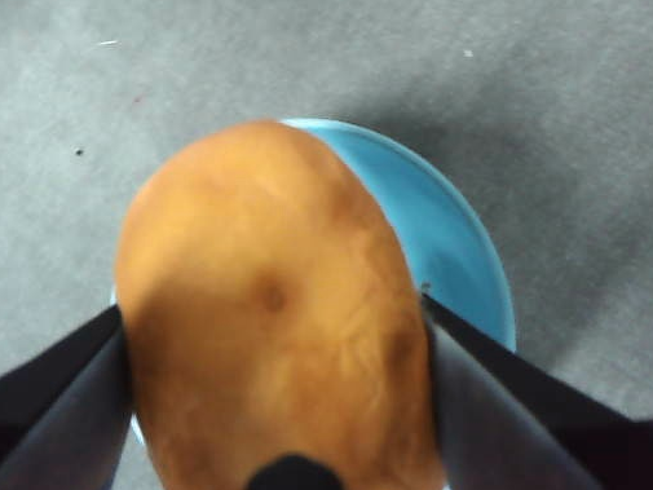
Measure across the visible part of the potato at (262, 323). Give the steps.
Actual size ≈ 5.3 cm
Opposite edges: (128, 341), (419, 303)
Apparent size = √((419 − 128)² + (341 − 303)²) = 293 px
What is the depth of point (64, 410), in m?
0.086
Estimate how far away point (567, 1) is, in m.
0.197
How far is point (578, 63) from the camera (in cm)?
19.5
